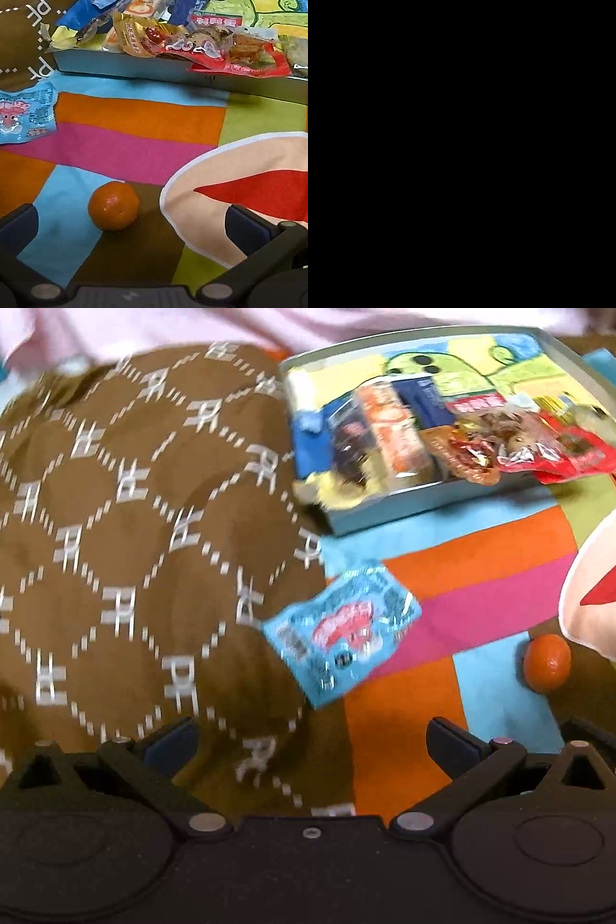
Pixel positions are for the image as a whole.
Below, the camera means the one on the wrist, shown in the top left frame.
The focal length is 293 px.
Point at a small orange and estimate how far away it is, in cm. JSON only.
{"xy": [114, 205], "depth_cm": 19.9}
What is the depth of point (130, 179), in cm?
23.4
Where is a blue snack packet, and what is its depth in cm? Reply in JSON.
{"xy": [10, 119], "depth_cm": 25.0}
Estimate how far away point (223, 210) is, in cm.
20.9
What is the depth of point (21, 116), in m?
0.252
